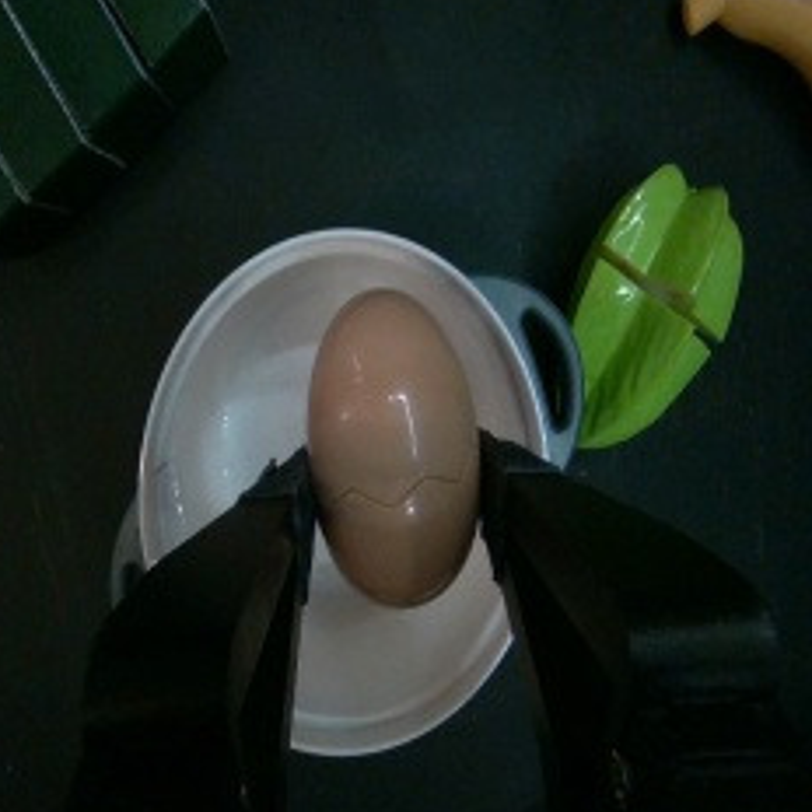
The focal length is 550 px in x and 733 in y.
(1) Put a dot at the midpoint of the green starfruit and the egg at (393, 442): is the green starfruit to the dot's right or left?
Solution: Right
(2) If this photo were flipped upside down, would the egg at (393, 442) appear above the green starfruit?
Solution: Yes
(3) When handing tools across in bottom-to-top image order, which of the green starfruit or the egg at (393, 442) passes over last?
Solution: The green starfruit
(4) Suppose the image were accidentally flipped horizontally. Would the egg at (393, 442) then show up to the right or left of the green starfruit?
Solution: Right
